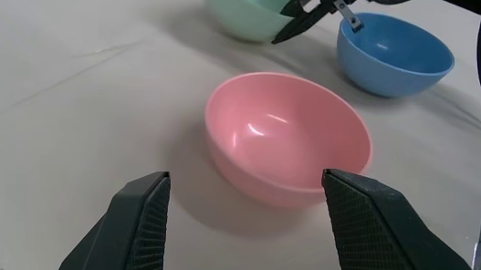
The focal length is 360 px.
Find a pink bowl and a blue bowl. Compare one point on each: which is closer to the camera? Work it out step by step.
Pink bowl: at (278, 129), depth ≈ 34.0 cm
Blue bowl: at (395, 42), depth ≈ 44.8 cm
Depths: 34.0 < 44.8
Closer: pink bowl
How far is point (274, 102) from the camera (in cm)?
33.7
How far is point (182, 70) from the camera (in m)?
0.391
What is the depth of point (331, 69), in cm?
43.5
